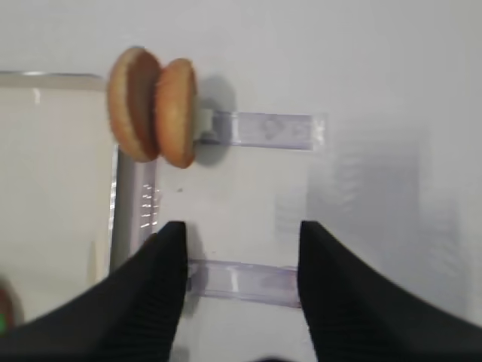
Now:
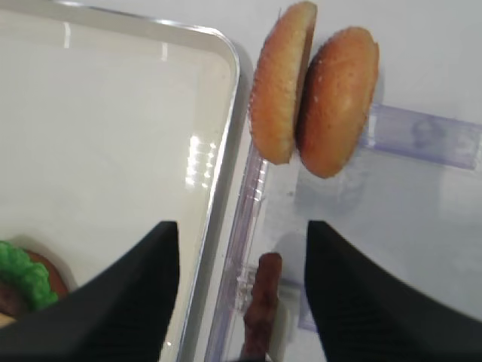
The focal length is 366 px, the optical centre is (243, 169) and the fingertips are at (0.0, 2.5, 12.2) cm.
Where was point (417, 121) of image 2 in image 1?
[265, 120]
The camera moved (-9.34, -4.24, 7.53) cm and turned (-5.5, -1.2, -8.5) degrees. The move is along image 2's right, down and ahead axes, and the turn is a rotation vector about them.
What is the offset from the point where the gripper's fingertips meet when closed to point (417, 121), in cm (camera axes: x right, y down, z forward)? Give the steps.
Same point in image 1: (265, 120)
Lens distortion: small
Without the rotation = (265, 120) rotated by (5.5, 1.2, 8.5) degrees = (283, 88)
Parallax in x = 283 - 417 = -134 px
Pixels from centre = 283 - 243 = 40 px
Depth = (focal length * move right - pixels from centre * move ahead) / parallax = (366 * (-9.34) - 40 * 7.53) / (-134) = (-3418.44 - 301.2) / (-134) = -3719.64 / (-134) = 27.8 cm
Right of the camera = (x - centre x) * depth / focal length = (417 - 243) * 27.8 / 366 = 13.2 cm
Down from the camera = (y - centre y) * depth / focal length = (121 - 169) * 27.8 / 366 = -3.6 cm
Offset = (right, down, depth) - fingertips = (13.2, -3.6, 27.8) - (0.0, 2.5, 12.2) = (13.2, -6.1, 15.6) cm
Between the fingers? no
